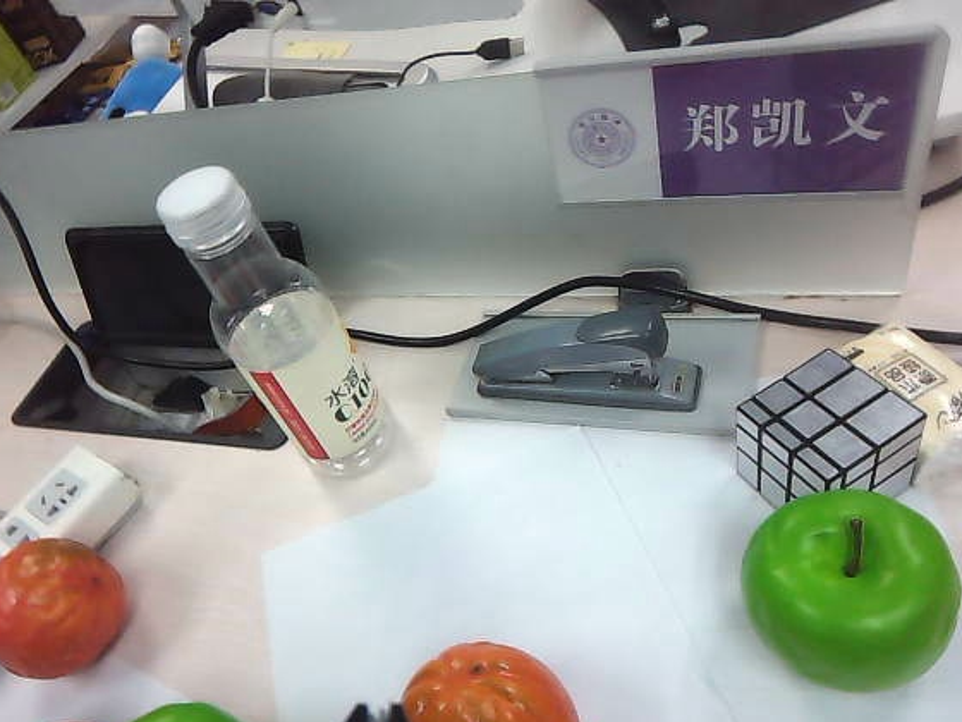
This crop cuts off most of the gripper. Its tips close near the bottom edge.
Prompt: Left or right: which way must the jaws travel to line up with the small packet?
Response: right

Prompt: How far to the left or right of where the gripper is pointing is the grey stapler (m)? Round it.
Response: right 0.09

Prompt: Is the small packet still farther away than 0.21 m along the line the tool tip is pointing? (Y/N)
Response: Y.

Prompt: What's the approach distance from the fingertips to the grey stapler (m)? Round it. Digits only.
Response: 0.33

